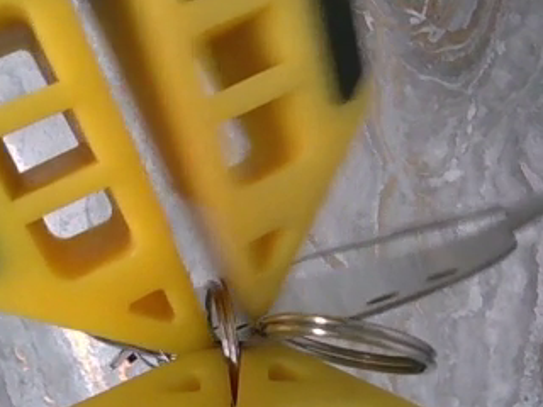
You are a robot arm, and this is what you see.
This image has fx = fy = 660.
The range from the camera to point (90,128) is 72 mm.
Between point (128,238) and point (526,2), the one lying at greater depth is point (526,2).
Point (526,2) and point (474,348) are 168 mm apart.
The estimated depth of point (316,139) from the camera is 85 mm.
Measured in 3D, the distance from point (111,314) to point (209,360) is 14 mm.
